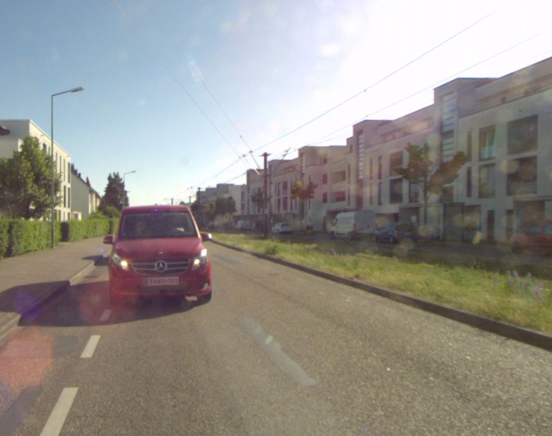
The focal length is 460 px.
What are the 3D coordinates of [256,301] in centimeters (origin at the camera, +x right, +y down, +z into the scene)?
(-48, 160, 911)

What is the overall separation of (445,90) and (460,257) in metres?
27.1

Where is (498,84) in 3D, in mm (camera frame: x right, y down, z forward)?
(15569, -10102, 42004)

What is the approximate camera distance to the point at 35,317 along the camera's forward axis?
7304 millimetres

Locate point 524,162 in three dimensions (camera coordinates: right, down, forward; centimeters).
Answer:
(1535, -366, 3738)

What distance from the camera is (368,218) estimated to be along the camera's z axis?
42919 millimetres

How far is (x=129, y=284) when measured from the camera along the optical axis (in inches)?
316

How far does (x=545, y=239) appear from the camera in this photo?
25273 millimetres

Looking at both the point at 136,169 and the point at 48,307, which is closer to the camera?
the point at 48,307

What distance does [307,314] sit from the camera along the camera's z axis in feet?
26.1

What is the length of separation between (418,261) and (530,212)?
1734 centimetres

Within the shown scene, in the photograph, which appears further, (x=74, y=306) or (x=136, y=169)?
(x=136, y=169)

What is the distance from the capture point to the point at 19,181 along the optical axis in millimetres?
22093

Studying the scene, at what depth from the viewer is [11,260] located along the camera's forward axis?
15.3 meters

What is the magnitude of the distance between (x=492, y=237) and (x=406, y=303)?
29.8 m

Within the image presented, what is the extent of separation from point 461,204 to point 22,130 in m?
33.2

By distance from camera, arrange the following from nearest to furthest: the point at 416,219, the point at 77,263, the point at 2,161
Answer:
1. the point at 77,263
2. the point at 2,161
3. the point at 416,219

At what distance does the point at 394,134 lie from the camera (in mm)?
58000

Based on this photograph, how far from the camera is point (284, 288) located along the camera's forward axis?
10.8 meters

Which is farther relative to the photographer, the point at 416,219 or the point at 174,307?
the point at 416,219

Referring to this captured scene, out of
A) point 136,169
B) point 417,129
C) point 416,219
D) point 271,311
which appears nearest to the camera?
point 271,311

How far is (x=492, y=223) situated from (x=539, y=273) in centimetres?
2562

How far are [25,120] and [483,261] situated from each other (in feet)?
96.2
